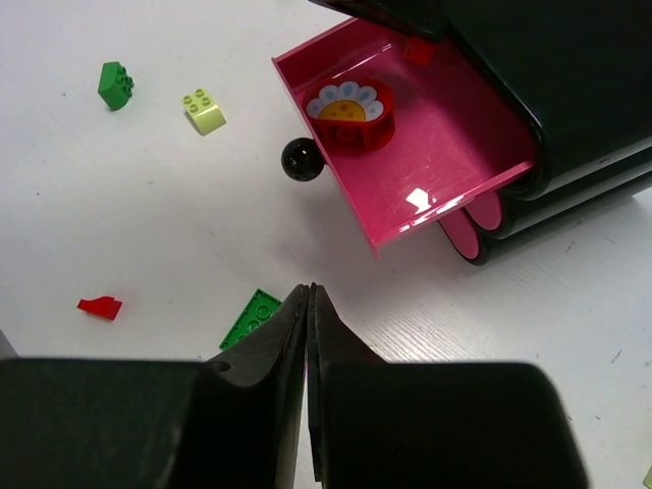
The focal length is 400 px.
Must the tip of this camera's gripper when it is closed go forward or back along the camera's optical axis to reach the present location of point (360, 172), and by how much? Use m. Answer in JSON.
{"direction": "forward", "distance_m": 0.131}

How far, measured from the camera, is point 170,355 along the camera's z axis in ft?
1.195

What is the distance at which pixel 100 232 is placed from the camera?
422 mm

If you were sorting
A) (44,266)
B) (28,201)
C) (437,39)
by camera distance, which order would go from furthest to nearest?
(28,201), (44,266), (437,39)

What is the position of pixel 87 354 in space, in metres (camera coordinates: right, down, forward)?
(-0.224, 0.097, 0.370)

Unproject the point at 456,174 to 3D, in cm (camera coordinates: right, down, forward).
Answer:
(8.8, -5.1, 26.9)

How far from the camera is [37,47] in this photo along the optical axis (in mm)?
548

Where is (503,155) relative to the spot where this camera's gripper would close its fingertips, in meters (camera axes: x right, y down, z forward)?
(0.119, -0.077, 0.103)

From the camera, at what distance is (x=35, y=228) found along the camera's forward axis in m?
0.430

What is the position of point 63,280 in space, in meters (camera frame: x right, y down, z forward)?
(-0.268, 0.031, 0.403)

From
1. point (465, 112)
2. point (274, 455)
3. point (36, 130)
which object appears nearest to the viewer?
point (274, 455)

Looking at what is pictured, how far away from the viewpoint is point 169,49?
0.527 meters

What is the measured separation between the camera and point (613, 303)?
35.5 centimetres

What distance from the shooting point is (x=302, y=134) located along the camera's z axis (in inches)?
17.86

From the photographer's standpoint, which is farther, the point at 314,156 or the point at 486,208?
the point at 486,208

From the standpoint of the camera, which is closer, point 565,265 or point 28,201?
point 565,265

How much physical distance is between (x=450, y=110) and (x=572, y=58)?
76 mm

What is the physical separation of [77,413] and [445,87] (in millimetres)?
304

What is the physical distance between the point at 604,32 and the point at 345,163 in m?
0.175

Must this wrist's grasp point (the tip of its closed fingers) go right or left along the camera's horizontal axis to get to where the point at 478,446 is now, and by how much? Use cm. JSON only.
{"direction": "right", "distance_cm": 1.8}

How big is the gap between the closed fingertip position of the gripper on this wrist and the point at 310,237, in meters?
0.254

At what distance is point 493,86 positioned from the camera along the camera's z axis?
0.234m

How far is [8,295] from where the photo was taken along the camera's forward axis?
40.0cm

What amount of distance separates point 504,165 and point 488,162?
0.012m

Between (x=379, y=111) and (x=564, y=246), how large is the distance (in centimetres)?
24.2

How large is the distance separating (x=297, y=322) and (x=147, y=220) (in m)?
0.369

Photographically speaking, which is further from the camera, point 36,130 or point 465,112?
point 36,130
